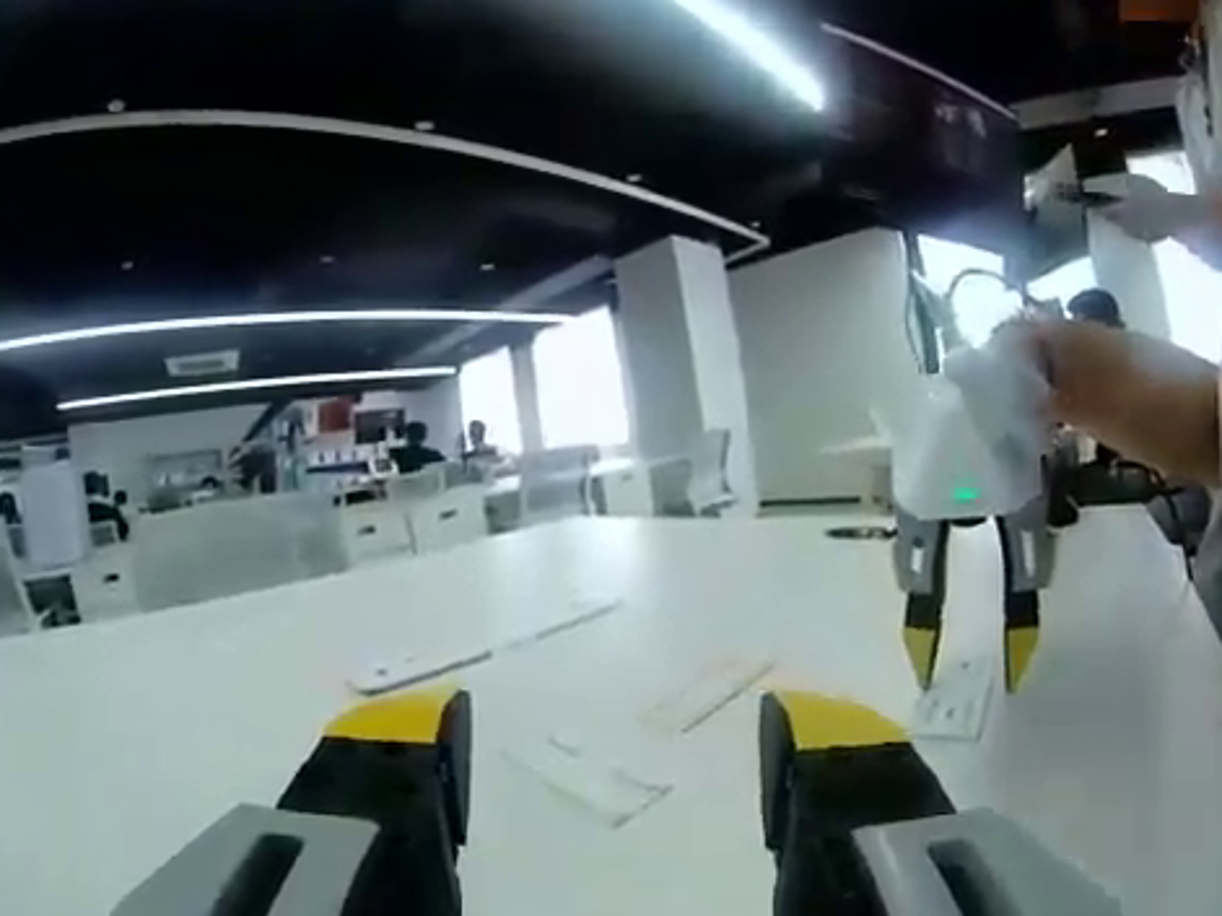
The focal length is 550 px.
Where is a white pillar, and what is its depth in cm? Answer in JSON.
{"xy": [681, 351], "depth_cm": 405.8}
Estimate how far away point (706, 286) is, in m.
4.167
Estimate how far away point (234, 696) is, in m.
0.390
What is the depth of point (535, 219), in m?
3.776
